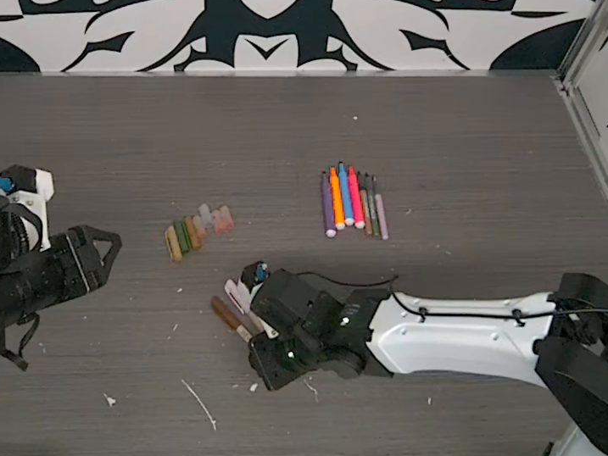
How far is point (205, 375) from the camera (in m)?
0.87
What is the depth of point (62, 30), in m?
1.19
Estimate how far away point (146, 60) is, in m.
1.25
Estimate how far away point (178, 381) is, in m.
0.87
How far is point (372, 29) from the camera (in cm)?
119.6
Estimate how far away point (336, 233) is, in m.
1.01
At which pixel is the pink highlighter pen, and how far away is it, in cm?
(358, 220), 101.8 cm
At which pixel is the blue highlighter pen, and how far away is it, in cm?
(348, 219), 101.9 cm
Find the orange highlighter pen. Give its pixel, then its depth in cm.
(337, 216), 102.1 cm
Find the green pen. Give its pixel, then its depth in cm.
(371, 185), 105.9 cm
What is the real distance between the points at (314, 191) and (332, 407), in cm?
34.3
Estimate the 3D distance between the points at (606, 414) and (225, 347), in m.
0.54
